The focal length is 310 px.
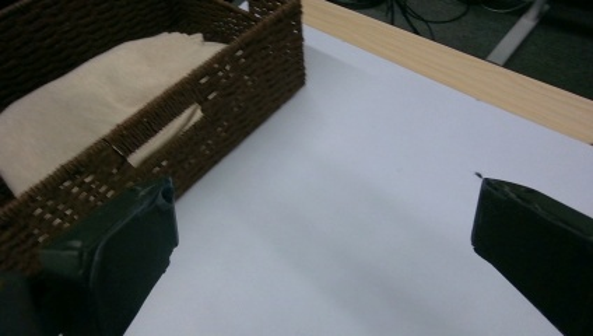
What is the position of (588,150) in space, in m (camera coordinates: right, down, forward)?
(0.308, -0.018, 0.319)

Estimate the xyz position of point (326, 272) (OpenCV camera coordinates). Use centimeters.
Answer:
(2.8, 9.6, 27.8)

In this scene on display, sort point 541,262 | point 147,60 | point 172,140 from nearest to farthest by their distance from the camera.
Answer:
point 541,262 < point 172,140 < point 147,60

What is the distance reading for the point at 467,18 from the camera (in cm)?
144.3

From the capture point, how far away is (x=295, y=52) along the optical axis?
351 millimetres

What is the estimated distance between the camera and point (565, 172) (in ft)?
1.008

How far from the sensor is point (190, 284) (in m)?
0.283

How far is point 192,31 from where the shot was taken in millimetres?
484

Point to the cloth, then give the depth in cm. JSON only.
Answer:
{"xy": [90, 105], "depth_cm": 33.7}

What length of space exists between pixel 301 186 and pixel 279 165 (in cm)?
3.7

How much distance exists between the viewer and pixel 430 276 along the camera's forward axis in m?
0.269

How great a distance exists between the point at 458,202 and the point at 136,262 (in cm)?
30.6

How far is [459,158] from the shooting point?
0.327 metres

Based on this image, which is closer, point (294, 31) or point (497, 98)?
point (294, 31)

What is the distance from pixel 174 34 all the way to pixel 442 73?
36.1cm

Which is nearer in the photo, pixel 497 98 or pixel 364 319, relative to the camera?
pixel 364 319

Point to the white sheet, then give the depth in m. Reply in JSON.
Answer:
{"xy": [364, 210], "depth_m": 0.306}

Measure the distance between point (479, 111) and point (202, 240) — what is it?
0.345 meters

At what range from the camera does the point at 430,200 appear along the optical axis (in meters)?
0.305

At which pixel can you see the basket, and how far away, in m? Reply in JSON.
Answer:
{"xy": [210, 119], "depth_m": 0.302}
